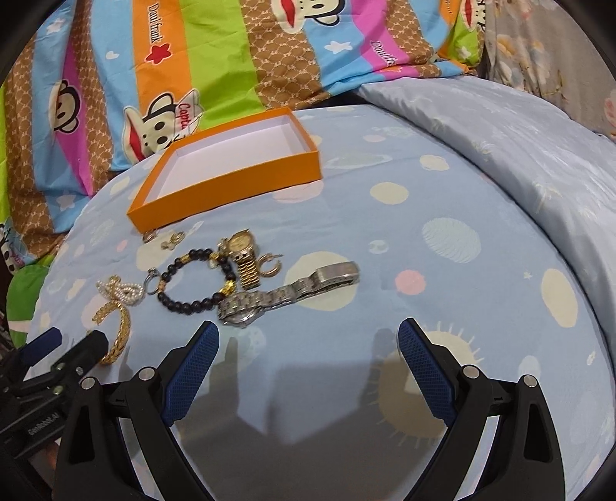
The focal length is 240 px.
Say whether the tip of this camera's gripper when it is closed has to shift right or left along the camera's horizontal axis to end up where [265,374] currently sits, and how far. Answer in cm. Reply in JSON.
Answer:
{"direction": "left", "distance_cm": 2.5}

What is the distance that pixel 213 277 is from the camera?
165mm

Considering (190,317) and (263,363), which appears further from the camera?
(190,317)

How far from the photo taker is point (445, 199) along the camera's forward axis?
0.18 m

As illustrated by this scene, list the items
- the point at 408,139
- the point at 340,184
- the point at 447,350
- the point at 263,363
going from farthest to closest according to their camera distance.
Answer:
the point at 408,139 > the point at 340,184 > the point at 263,363 > the point at 447,350

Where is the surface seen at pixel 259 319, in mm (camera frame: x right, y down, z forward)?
(-31, 36, 139)

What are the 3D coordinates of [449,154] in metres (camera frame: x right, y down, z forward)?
(0.173, -0.129, 0.238)

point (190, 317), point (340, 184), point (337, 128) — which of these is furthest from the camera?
point (337, 128)

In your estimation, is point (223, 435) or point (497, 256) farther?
point (497, 256)

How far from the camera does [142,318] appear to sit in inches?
5.87

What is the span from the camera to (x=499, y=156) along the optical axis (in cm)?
18.0

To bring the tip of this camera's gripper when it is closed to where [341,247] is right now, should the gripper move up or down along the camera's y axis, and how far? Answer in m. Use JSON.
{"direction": "up", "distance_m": 0.044}

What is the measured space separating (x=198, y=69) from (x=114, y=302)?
1.676 feet

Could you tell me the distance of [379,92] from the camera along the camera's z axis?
0.35 meters

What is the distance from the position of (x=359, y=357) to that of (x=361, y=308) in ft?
0.10

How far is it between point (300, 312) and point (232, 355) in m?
0.05

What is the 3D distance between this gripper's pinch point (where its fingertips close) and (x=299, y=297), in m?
0.02

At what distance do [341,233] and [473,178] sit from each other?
0.17 metres

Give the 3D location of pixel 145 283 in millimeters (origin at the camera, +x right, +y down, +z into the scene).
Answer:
(-141, 21, 169)

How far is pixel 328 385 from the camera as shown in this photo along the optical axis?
0.361 feet

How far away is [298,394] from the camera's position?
0.356 feet

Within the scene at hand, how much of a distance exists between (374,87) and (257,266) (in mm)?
438

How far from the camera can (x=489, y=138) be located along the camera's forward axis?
207 millimetres

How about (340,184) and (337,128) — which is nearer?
(340,184)

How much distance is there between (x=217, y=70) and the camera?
0.37m

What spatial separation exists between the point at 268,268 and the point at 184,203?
11.9 cm

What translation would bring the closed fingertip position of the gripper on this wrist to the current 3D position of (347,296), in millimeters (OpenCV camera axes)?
(21, -14, 12)
